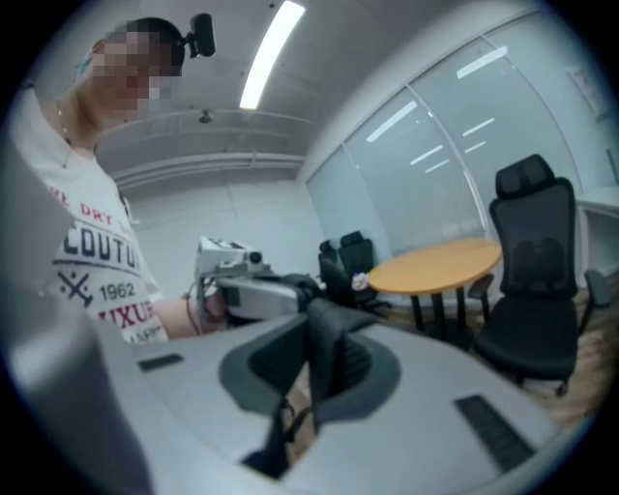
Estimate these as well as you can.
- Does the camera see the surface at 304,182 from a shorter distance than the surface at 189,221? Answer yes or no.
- no
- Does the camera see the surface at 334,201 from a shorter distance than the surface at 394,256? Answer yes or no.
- no
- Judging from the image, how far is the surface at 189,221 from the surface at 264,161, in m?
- Looks like 1.57m.
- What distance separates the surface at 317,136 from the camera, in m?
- Its depth is about 2.10m.
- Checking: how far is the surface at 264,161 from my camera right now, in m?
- Estimated at 2.22m.
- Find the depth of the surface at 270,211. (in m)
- I'd estimate 2.43m.
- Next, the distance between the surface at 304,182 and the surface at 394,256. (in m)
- They're about 2.06m apart.
